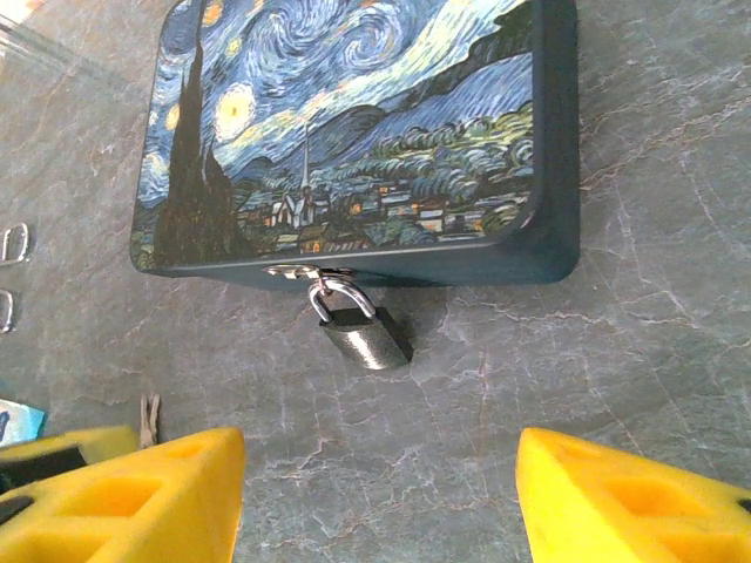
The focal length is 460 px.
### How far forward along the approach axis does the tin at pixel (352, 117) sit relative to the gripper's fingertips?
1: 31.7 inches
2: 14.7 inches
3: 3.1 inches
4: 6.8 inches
3: 3.1 inches

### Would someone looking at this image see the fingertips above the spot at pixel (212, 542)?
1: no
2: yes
2: yes

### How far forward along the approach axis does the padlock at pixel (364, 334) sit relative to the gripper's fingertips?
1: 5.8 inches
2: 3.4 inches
2: 3.4 inches

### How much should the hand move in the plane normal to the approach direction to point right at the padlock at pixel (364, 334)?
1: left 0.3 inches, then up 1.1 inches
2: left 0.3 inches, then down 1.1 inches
2: left 0.3 inches, then down 1.1 inches

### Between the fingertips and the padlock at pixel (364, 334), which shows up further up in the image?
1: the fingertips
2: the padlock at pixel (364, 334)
2: the padlock at pixel (364, 334)

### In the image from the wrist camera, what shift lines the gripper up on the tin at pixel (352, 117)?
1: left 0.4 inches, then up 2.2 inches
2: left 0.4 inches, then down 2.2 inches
1: left 0.4 inches, then up 2.2 inches

